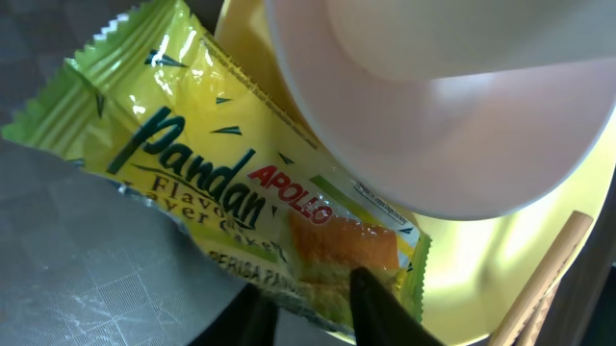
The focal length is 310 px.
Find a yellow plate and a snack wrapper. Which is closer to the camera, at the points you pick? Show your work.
Yellow plate: pixel (488, 251), depth: about 14.8 cm
Snack wrapper: pixel (150, 111), depth: about 6.9 cm
Comparison: 6.9 < 14.8
Closer: snack wrapper
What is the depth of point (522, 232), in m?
0.15
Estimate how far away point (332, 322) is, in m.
0.09
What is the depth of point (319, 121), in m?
0.07
